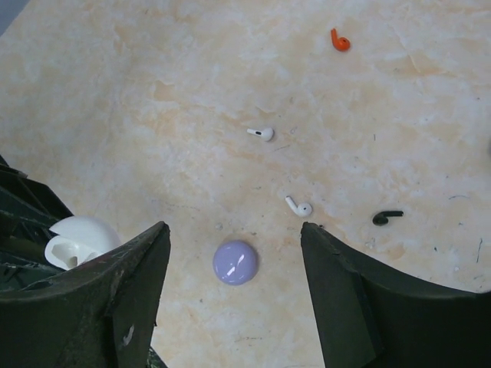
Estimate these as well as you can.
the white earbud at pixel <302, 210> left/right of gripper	right
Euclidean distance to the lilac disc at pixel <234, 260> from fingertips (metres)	0.194
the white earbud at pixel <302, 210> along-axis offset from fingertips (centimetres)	11.2
